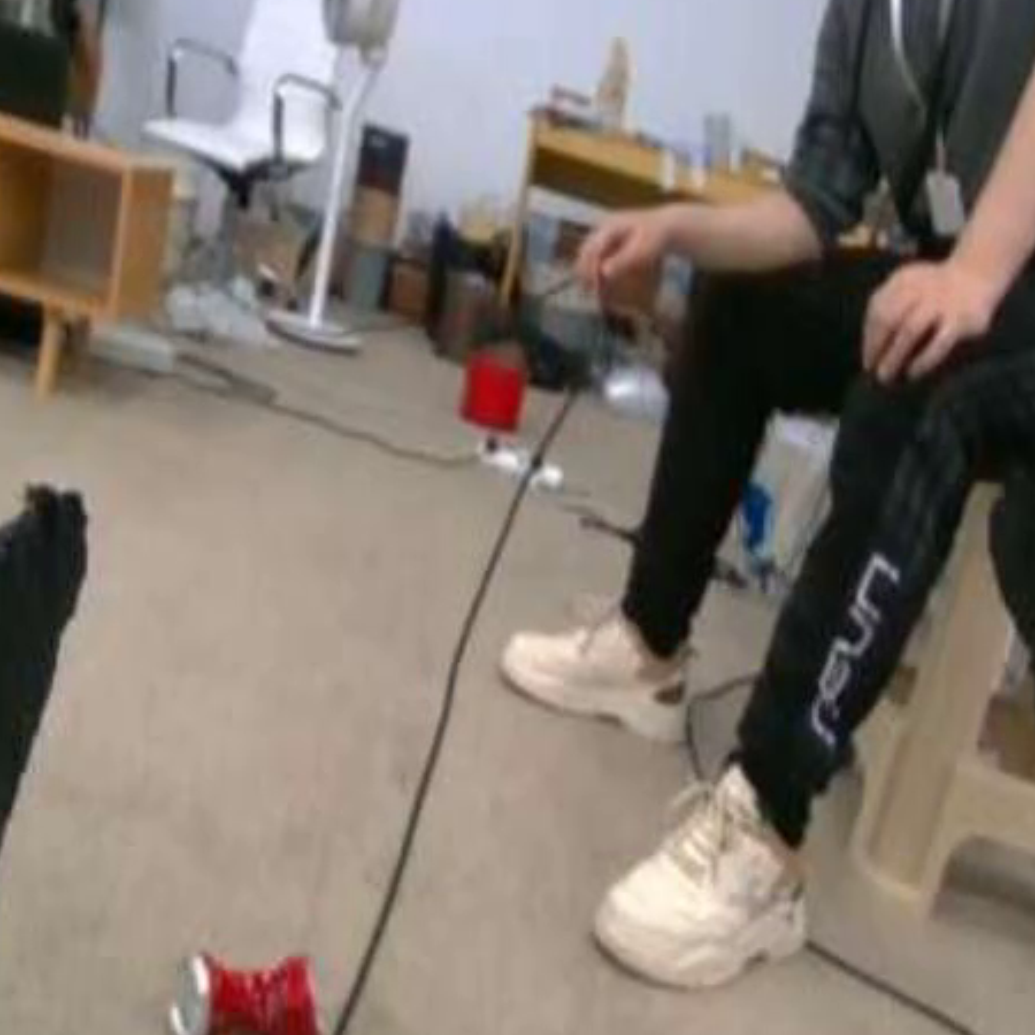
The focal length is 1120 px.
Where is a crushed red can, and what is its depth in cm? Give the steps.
Location: (251, 1006)
Endpoints: (173, 1003), (318, 1006)
Size in pixels = √((318 - 173)² + (1006 - 1003)²) = 145 px
Physical size ≈ 10.9 cm
Distance from the camera = focal length · physical size / size in pixels = 1120 · 10.9 / 145 = 84.2 cm
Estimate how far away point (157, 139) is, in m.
3.844
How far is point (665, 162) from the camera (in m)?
4.314
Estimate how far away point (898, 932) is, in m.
1.310
